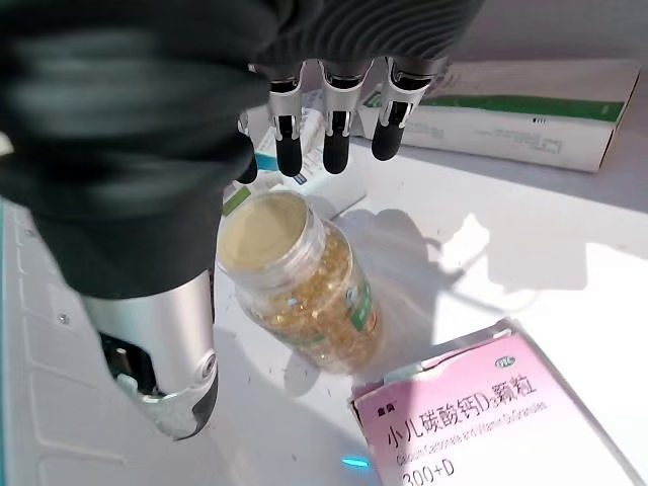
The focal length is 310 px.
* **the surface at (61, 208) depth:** 5 centimeters.
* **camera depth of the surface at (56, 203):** 4 centimeters.
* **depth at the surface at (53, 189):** 4 centimeters.
